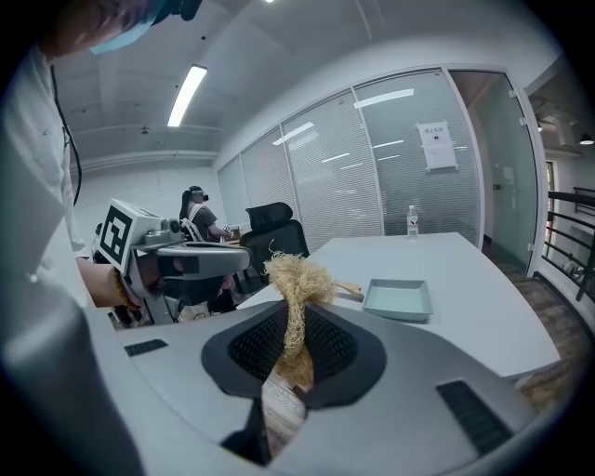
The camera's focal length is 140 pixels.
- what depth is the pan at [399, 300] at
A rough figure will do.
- 0.32 meters
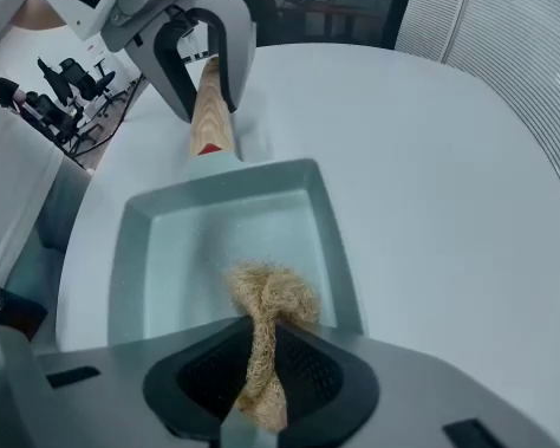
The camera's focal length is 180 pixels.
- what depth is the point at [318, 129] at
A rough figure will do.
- 0.17 meters
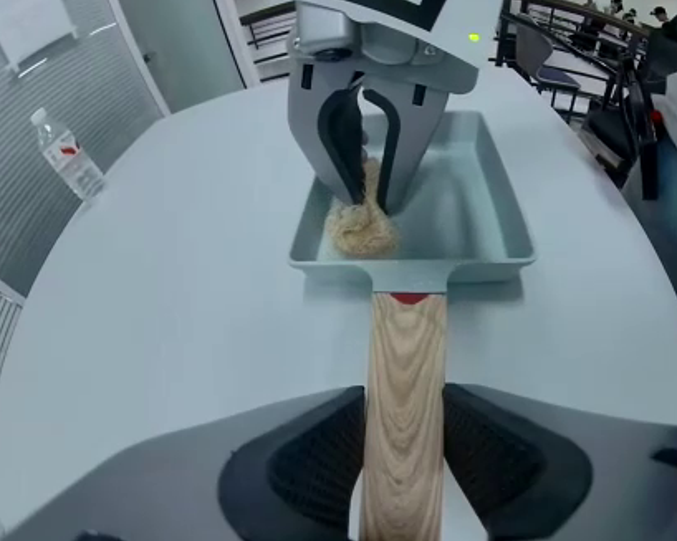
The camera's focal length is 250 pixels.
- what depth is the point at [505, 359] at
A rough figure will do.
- 0.12 meters
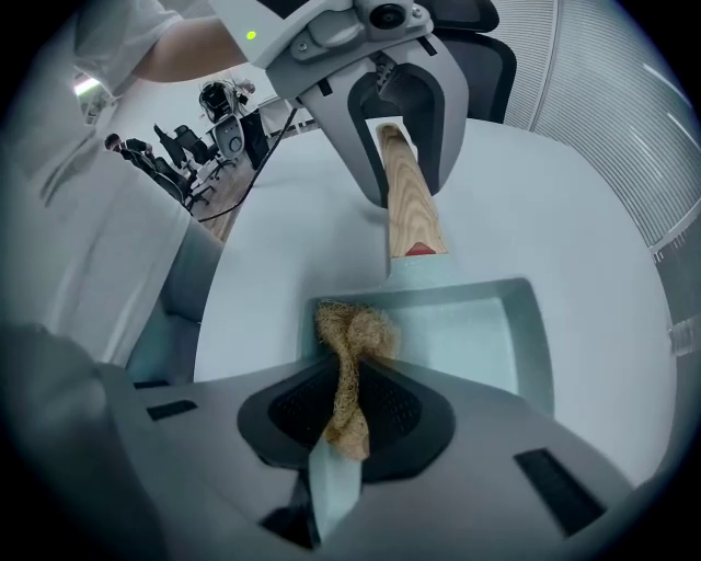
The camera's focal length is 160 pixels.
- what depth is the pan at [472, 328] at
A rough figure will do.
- 0.10 meters
